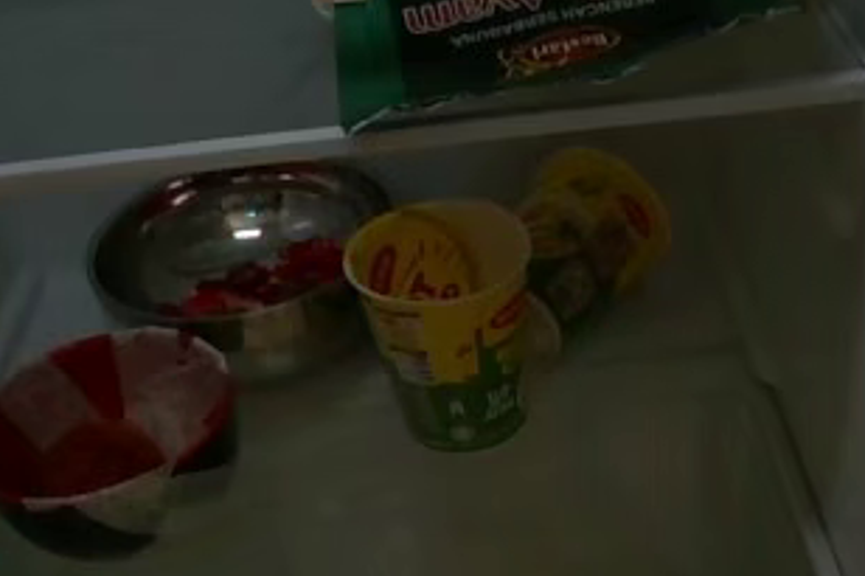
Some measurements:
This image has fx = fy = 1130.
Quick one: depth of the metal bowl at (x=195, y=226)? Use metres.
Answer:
0.641 m
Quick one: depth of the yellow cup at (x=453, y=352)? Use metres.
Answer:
0.515 m
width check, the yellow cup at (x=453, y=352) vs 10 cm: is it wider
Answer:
no
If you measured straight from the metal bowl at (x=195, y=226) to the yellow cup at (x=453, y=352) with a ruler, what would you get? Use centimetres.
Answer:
21.6 cm
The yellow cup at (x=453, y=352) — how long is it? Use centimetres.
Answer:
12.0 cm
